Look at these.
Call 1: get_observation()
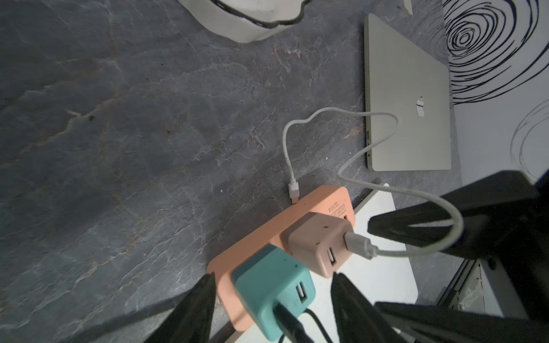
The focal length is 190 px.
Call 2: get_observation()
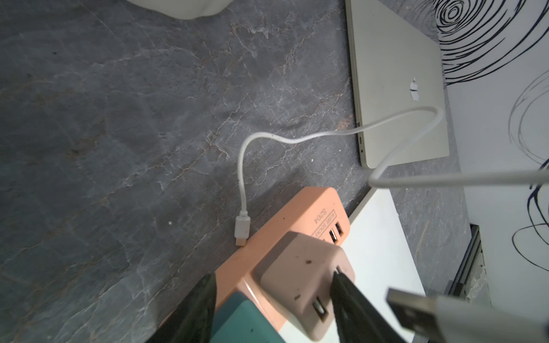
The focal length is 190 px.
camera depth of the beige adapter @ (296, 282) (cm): 10
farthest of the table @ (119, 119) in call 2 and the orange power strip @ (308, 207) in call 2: orange power strip
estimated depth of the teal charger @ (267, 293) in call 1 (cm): 11
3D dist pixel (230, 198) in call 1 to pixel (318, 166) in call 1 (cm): 11
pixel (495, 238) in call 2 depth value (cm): 51
